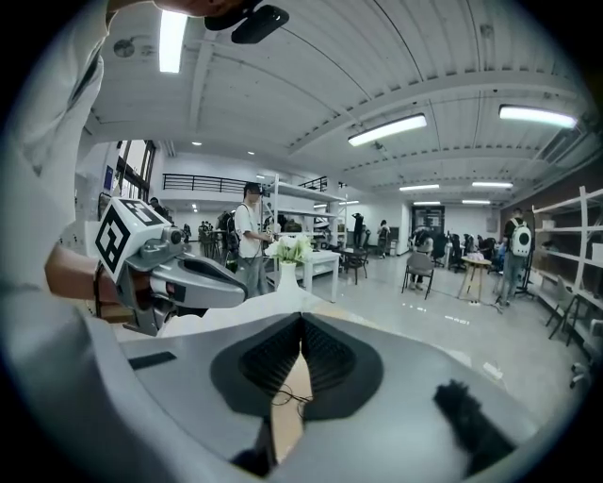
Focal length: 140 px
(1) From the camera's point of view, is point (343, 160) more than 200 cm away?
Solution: Yes
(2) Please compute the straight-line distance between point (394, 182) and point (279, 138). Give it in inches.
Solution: 161.9
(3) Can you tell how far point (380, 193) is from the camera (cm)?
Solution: 502.1
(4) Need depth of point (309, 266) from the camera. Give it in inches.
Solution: 64.8
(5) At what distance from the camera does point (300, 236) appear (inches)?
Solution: 19.9
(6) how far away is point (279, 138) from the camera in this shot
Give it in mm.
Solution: 2366
